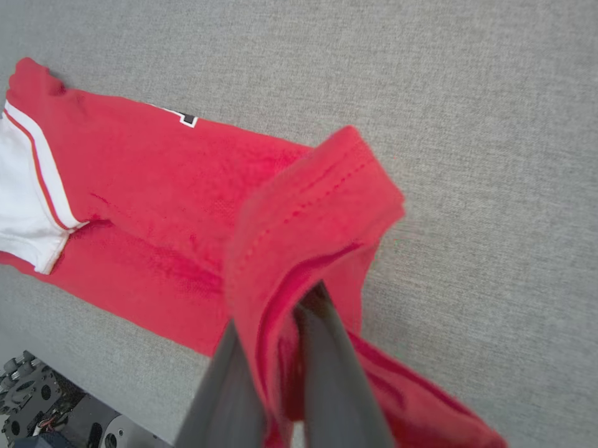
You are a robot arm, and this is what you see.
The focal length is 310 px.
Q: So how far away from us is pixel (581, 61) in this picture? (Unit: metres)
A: 0.153 m.
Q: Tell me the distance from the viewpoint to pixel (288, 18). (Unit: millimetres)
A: 194 mm.
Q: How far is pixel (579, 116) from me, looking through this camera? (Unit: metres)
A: 0.150 m.
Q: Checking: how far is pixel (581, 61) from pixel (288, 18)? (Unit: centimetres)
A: 16.0 cm.
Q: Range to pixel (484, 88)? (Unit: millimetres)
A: 162 mm.
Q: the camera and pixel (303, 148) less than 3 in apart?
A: Nope.
